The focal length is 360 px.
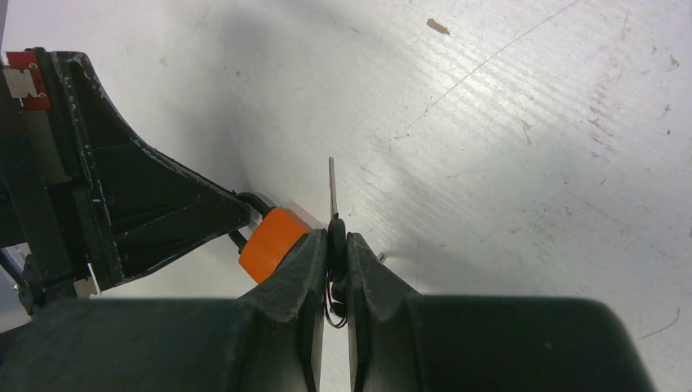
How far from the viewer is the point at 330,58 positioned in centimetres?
19.2

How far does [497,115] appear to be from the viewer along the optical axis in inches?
6.22

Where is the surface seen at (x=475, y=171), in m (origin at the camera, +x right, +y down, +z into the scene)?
(0.062, -0.011, 0.165)

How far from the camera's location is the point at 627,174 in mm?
139

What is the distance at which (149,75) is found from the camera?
0.259 meters

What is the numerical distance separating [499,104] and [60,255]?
0.635 feet

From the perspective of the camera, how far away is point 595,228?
14.6 centimetres

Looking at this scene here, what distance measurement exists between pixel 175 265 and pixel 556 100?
0.883 feet

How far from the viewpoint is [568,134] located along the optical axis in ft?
0.481

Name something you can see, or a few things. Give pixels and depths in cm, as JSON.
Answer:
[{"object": "key", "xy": [332, 185], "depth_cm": 19.8}]

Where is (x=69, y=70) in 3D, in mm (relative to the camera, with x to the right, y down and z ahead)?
(-101, -46, 129)

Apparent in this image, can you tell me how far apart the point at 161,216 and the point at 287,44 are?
0.383 ft

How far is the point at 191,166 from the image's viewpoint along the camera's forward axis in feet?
0.823

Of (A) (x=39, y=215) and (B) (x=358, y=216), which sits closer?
(A) (x=39, y=215)

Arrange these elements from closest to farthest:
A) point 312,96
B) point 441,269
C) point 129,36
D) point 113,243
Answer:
point 113,243, point 441,269, point 312,96, point 129,36

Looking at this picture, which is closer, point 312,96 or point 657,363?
point 657,363

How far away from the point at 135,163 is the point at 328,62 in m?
0.109

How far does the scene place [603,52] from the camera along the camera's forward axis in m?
0.138
